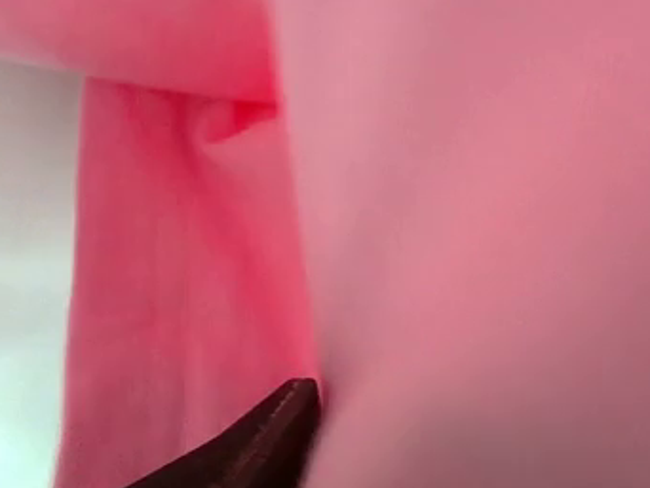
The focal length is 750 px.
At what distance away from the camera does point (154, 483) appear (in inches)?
3.70

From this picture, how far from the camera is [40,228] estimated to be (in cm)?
17.3

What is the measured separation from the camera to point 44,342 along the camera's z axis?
17.7 cm

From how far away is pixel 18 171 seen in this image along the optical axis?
0.553 feet

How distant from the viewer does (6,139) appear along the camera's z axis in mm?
166

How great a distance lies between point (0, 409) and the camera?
178 mm
